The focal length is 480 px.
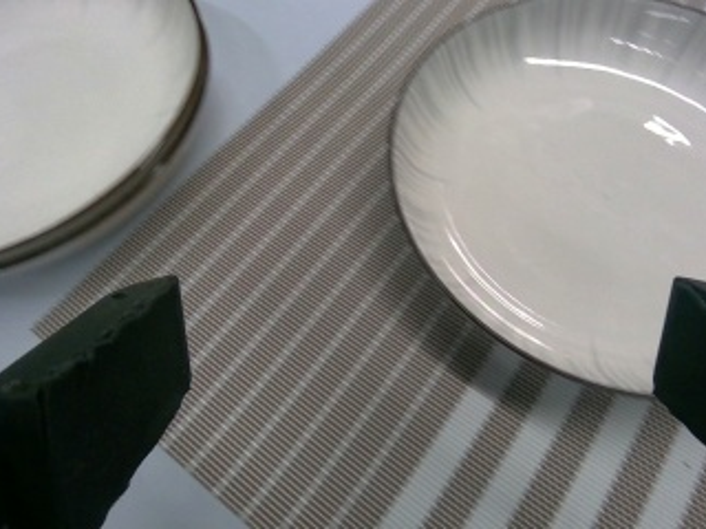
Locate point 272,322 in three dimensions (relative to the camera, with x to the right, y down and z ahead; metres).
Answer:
(-0.031, 0.023, 0.189)

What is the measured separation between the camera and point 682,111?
207mm

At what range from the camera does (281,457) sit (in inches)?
6.60

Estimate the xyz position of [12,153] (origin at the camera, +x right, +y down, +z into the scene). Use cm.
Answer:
(-15.2, -5.0, 22.0)

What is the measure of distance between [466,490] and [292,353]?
78 millimetres

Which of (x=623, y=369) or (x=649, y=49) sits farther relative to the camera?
(x=649, y=49)

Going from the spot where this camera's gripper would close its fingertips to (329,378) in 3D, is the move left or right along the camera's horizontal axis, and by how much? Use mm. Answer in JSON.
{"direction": "left", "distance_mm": 23}

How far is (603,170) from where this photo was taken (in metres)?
0.201

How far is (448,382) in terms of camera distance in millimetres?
174

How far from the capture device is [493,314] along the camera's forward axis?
163mm

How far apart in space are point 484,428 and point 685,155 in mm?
148

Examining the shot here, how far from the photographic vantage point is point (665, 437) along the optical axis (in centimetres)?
16.1

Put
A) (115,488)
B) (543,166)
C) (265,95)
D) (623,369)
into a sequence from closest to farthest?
(115,488) → (623,369) → (543,166) → (265,95)

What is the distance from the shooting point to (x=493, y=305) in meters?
0.168

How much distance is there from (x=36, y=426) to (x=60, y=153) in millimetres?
198

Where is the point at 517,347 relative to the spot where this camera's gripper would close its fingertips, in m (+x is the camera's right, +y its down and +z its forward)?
(0.036, 0.019, 0.034)

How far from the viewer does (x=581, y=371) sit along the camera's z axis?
0.146m

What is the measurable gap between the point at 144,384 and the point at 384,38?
229mm

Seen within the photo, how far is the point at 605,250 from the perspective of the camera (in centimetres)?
18.7

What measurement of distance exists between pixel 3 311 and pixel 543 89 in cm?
25.0

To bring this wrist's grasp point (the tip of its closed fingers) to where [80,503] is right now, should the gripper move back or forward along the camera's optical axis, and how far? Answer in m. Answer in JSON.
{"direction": "back", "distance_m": 0.050}

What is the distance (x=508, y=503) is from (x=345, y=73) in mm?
203

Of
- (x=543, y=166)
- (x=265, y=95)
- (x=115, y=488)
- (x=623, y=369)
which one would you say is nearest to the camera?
(x=115, y=488)

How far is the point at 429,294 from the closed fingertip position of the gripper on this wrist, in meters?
0.080

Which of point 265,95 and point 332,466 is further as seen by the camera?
point 265,95

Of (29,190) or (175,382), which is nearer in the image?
(175,382)

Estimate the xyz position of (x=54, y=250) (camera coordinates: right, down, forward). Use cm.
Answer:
(-10.5, -0.5, 17.3)
